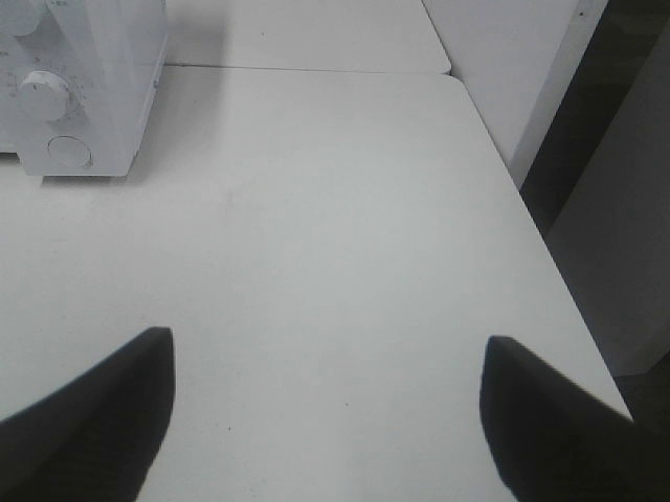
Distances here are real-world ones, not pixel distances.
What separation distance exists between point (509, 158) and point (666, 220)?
60.4 cm

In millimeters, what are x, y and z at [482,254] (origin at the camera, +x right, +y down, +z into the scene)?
(137, 22, 491)

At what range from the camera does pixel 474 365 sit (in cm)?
40.6

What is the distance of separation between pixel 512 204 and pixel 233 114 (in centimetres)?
32.8

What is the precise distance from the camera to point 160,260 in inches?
17.80

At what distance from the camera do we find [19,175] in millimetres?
508

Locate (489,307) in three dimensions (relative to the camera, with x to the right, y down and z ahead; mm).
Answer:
(131, 65, 447)

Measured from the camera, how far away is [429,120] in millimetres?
640

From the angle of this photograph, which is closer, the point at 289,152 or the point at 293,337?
the point at 293,337

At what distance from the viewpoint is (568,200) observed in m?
1.285

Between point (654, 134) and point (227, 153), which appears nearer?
point (227, 153)

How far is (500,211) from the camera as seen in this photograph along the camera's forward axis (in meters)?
0.535

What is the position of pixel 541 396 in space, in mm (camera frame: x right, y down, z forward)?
(37, 30, 96)

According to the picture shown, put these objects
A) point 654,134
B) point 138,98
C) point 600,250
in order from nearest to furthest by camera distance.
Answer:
point 138,98, point 654,134, point 600,250

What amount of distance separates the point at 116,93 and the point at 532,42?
403 mm

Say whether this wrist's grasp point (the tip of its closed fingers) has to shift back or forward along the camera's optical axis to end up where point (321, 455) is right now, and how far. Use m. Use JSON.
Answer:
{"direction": "forward", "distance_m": 0.229}

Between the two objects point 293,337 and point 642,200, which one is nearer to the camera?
point 293,337

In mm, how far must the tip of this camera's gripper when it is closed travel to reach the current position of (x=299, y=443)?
259

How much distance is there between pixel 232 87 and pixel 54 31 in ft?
0.896

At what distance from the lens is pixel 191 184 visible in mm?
521

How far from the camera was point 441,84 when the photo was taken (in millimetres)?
704

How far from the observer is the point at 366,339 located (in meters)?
0.414

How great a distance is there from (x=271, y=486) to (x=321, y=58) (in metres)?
0.555

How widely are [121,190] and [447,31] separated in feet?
1.655

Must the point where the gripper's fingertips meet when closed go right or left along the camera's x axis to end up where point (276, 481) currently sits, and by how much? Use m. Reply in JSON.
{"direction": "left", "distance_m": 0.037}

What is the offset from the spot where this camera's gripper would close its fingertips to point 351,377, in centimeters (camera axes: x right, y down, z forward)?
(1.2, 7.7, 27.0)

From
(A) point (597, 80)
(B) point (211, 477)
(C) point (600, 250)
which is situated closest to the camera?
(B) point (211, 477)
